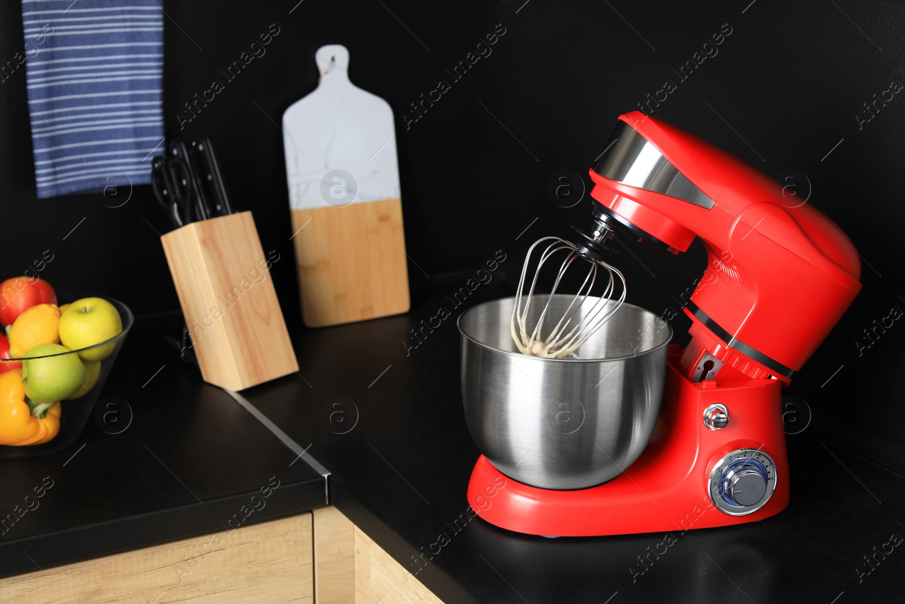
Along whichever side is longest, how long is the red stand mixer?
Looks like 0.42 metres.

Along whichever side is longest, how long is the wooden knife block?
Looks like 0.23 metres.

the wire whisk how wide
Roughly 0.10 metres.

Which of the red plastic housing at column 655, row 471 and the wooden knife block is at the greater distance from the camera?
The wooden knife block is the farther one.

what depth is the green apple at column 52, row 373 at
It's 1.36 metres away.

